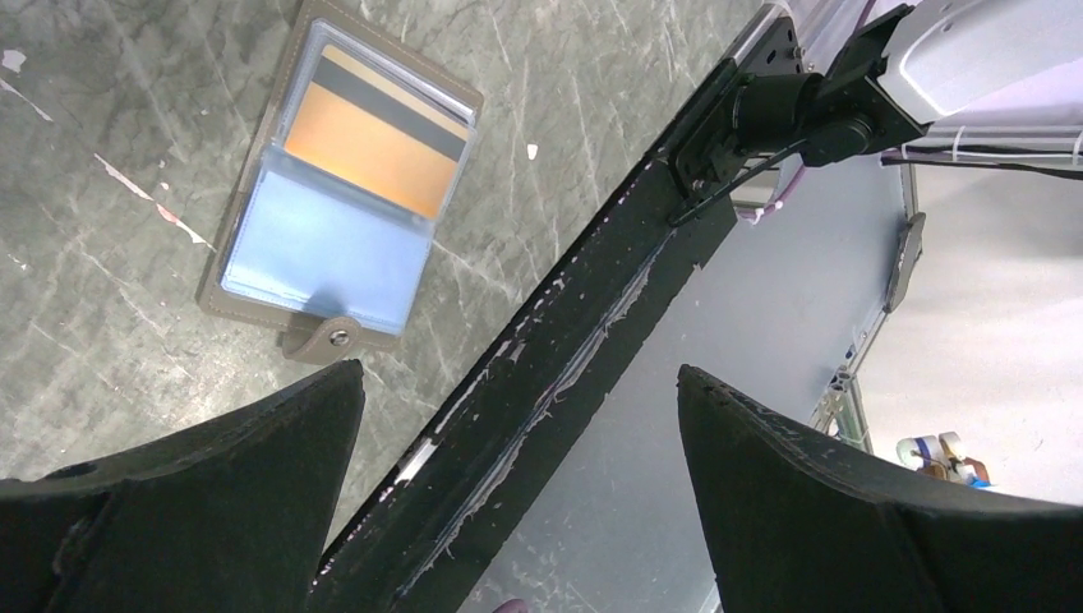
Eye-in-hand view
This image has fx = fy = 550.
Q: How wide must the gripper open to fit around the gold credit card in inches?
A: 2.2
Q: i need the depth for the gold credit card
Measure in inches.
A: 10.9
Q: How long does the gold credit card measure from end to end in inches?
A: 3.3
